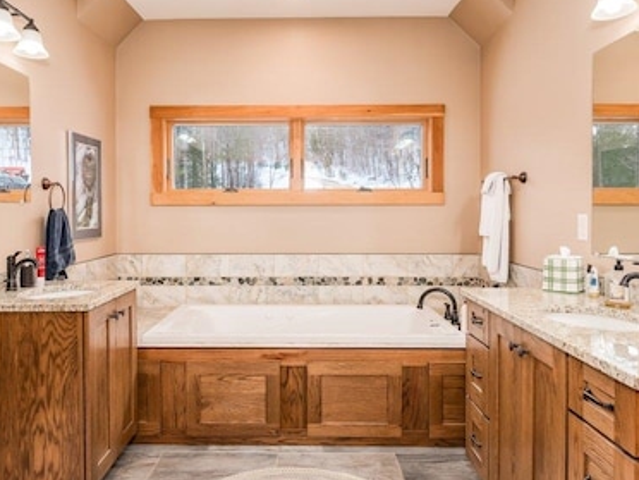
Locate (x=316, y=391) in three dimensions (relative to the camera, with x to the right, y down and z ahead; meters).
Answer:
(-0.02, 0.83, 3.03)

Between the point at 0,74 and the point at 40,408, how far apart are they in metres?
1.53

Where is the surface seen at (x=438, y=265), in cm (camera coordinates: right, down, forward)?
(85, 18, 399)

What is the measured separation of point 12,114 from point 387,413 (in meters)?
2.49

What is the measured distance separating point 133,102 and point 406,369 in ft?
8.73

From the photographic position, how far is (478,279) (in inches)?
156

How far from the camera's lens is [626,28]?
225 cm

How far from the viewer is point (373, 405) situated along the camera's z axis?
3044 millimetres

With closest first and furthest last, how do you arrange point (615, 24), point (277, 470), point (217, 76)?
1. point (615, 24)
2. point (277, 470)
3. point (217, 76)

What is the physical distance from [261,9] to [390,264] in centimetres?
201

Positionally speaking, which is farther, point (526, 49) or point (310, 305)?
point (310, 305)

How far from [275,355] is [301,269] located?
1032 millimetres

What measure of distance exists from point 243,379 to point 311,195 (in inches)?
58.7

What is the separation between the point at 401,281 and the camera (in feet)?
13.1

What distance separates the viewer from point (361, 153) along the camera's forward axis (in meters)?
4.01

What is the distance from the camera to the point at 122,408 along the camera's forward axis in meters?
2.73

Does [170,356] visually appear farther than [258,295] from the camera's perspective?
No

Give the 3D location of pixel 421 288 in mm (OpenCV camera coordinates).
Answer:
(727, 342, 3972)

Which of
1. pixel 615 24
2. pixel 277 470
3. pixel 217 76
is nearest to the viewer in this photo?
pixel 615 24

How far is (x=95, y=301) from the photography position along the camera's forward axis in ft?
7.53

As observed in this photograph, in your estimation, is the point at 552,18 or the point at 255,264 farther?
the point at 255,264

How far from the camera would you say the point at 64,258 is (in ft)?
9.44

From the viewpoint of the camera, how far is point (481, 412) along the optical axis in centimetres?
249
